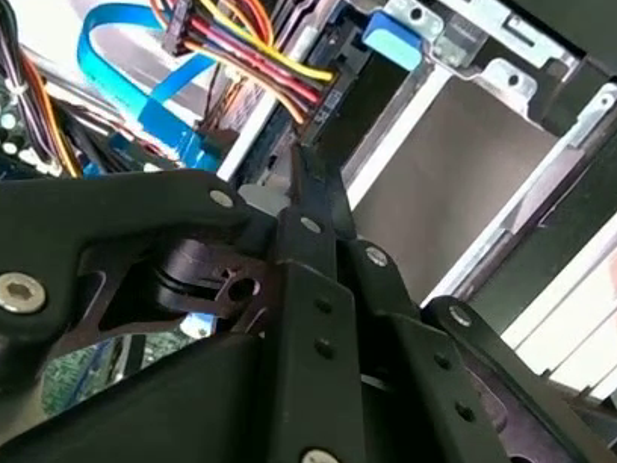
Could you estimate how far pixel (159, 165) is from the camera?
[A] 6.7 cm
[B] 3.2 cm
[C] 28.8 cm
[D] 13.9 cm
C
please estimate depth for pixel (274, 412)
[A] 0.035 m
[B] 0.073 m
B
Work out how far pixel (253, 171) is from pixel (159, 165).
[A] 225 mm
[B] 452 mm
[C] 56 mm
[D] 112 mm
D
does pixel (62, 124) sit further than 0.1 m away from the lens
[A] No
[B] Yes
B
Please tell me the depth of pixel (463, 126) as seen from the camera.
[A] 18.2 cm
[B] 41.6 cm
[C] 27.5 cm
C
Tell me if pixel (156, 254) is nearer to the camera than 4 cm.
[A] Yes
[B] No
B
